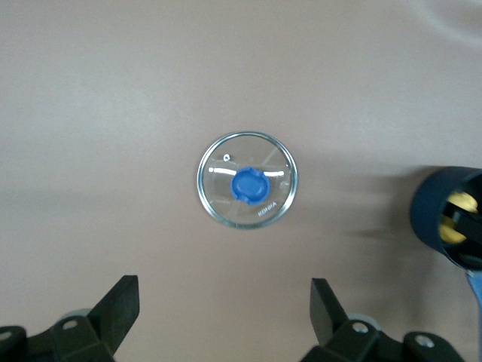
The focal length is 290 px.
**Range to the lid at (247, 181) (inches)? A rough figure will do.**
Looks like 18 inches.

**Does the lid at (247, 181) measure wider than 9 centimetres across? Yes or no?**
yes

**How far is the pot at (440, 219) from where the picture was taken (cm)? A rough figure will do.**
Somewhere near 49 centimetres.

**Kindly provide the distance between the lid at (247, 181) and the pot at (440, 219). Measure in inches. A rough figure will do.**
13 inches

